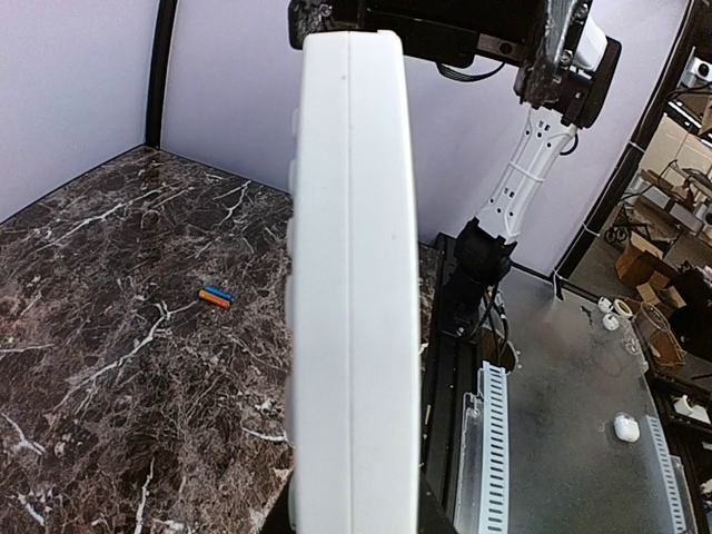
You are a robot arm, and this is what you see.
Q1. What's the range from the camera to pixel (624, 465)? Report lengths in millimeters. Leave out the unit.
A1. 414

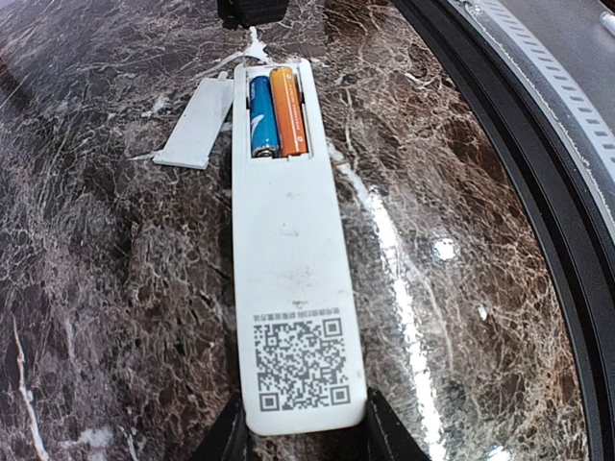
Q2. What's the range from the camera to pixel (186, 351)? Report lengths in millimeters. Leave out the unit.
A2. 107

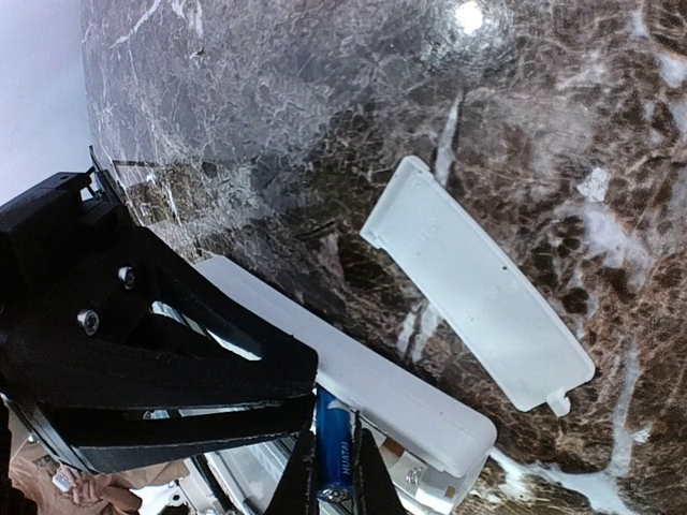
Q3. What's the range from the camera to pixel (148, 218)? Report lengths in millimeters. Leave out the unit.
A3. 292

